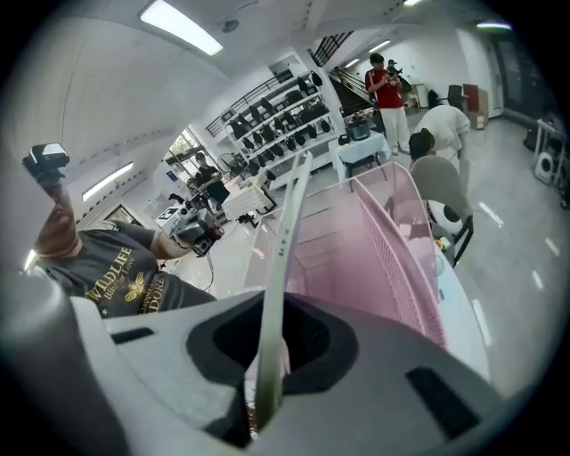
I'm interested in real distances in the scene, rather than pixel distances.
The Euclidean distance from the spot at pixel 284,122 to the spot at pixel 238,141 measures 0.96 metres.
Comparing how far the spot at pixel 284,122 and the spot at pixel 208,134 are from the camera, the farther is the spot at pixel 208,134.
The scene depth at the spot at pixel 353,166 is 1.53 metres.
